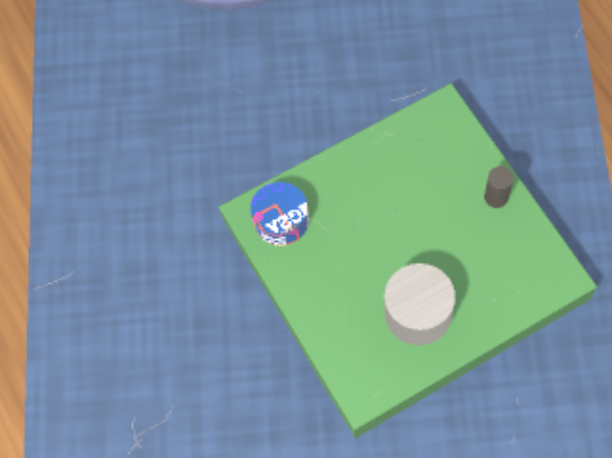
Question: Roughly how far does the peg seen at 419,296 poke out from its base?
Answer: 1.7 cm.

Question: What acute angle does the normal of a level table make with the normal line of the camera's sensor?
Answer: 25 degrees.

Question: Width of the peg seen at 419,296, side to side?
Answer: 2.5 cm.

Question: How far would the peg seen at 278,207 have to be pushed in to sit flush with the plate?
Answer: 1.1 cm.

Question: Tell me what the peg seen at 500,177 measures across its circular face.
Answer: 0.9 cm.

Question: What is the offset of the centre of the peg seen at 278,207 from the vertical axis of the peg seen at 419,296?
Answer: 6.3 cm.

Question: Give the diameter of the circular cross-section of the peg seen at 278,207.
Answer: 2.1 cm.

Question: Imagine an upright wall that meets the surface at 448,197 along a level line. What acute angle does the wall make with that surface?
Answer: 90 degrees.

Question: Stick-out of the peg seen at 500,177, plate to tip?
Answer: 1.6 cm.

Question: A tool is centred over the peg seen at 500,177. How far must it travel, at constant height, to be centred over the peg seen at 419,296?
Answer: 5.5 cm.

